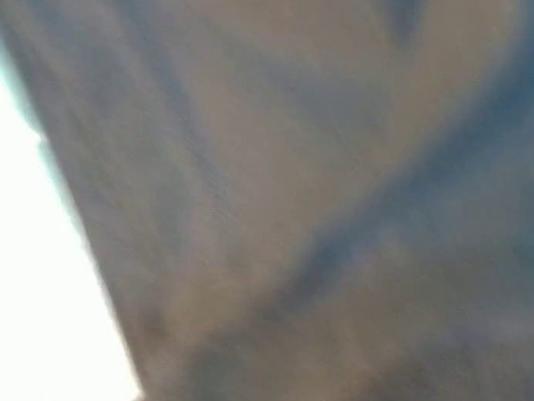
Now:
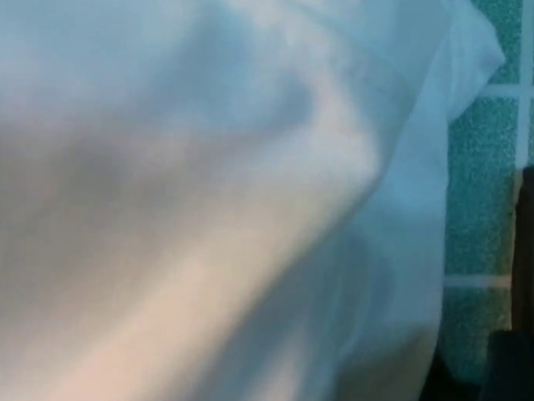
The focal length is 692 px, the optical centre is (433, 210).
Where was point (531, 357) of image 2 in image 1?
on the gripper
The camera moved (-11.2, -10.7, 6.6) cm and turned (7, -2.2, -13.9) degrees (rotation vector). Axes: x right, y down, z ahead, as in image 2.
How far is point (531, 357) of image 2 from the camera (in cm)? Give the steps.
Match in image 1: it moves with the camera, so can't triangulate
Estimated depth ≈ 10.4 cm
